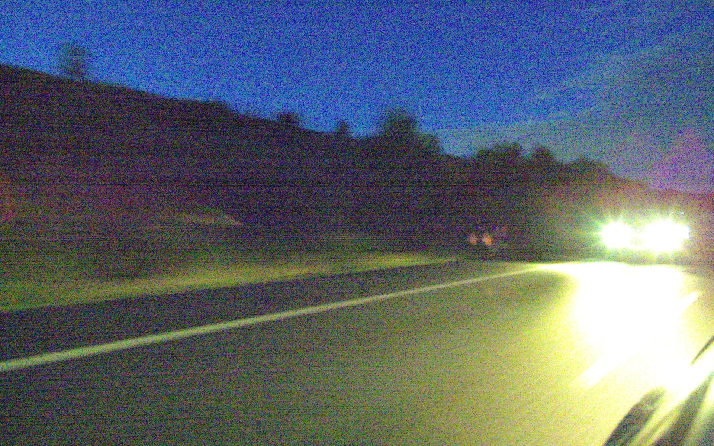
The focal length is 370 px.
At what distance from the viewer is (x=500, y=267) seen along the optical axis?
11531 millimetres

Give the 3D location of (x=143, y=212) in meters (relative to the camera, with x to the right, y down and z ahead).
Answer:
(-7.38, -0.20, 13.06)

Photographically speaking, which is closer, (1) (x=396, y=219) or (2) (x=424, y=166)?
(1) (x=396, y=219)

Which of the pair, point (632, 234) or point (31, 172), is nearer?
point (31, 172)

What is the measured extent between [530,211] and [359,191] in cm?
1698

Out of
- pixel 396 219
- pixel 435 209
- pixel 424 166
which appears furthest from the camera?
pixel 424 166

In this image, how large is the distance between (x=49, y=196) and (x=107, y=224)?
7.26 feet

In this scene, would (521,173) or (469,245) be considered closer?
(469,245)

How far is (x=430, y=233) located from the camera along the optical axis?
796 inches

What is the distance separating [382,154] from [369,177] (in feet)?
8.55

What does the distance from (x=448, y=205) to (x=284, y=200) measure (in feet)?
43.7

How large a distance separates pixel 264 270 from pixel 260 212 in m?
6.53

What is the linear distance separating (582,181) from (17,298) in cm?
5536

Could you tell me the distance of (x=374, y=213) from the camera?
20.1 m

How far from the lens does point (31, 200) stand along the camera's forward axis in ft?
38.2

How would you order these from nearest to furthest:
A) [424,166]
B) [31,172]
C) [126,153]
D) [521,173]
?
[31,172], [126,153], [424,166], [521,173]

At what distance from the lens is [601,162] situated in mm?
48959

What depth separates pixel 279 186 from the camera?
1914 cm

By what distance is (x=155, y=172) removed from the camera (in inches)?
619

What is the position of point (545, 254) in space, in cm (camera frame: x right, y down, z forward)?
(834, 149, 1590)

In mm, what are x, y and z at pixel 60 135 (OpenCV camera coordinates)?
(-12483, -3440, 15790)

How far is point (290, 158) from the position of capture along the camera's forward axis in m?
23.8

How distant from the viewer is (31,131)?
14818mm
